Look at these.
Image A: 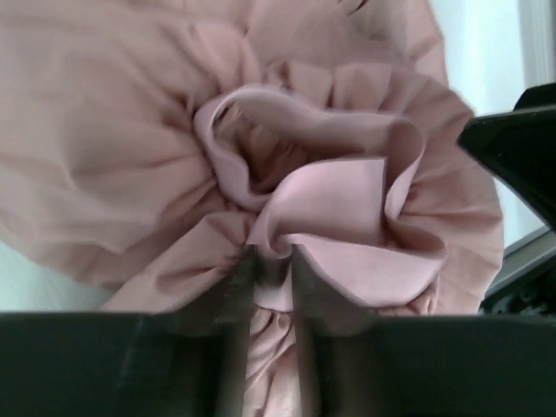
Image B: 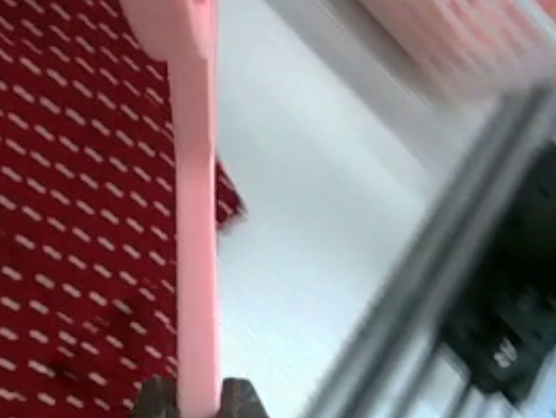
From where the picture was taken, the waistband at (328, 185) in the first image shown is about 15.9 centimetres away.
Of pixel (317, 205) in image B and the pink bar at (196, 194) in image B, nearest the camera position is the pink bar at (196, 194) in image B.
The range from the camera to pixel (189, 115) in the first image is 17.4 centimetres.
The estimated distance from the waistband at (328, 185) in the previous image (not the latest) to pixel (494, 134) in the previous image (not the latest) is 7.6 centimetres.
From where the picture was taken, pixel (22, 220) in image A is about 17.0 centimetres away.
